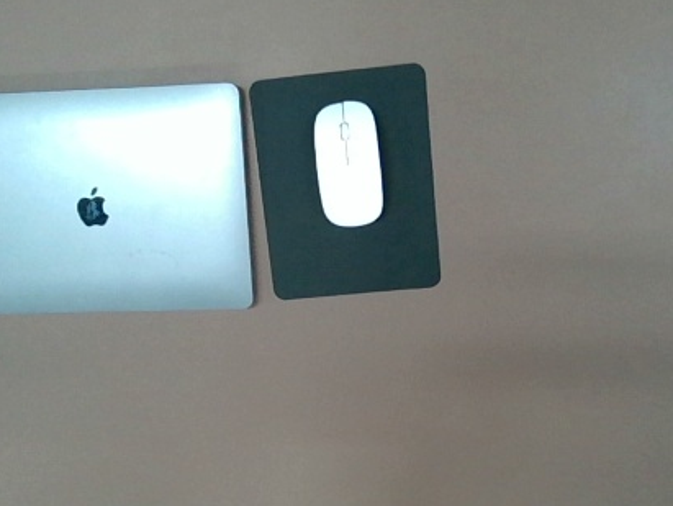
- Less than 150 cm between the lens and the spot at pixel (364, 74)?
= yes
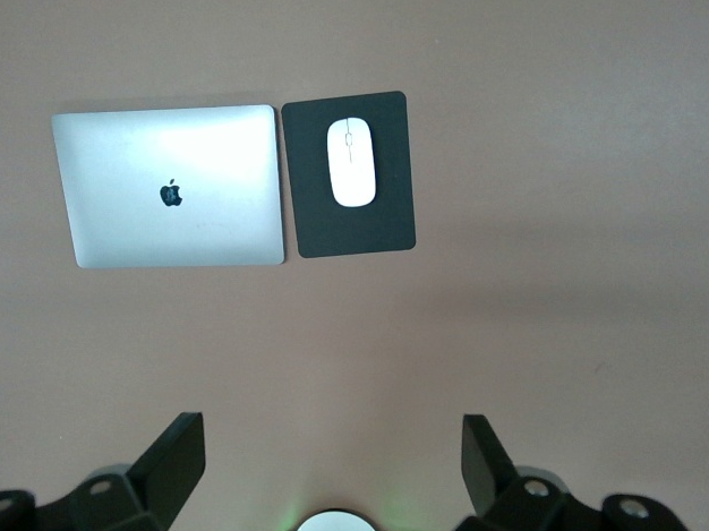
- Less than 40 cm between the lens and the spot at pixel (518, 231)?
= no
